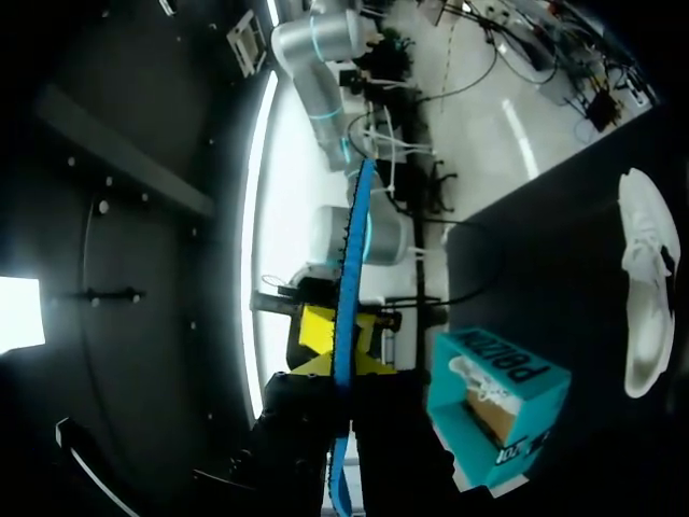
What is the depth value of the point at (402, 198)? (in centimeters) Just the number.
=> 223.2
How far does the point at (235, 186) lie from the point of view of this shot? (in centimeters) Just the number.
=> 289.1
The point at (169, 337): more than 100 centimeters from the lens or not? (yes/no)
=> Yes.
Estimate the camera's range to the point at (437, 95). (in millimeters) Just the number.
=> 2056
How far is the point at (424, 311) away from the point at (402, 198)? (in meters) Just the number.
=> 1.704
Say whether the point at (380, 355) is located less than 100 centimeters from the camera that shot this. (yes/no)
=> No.
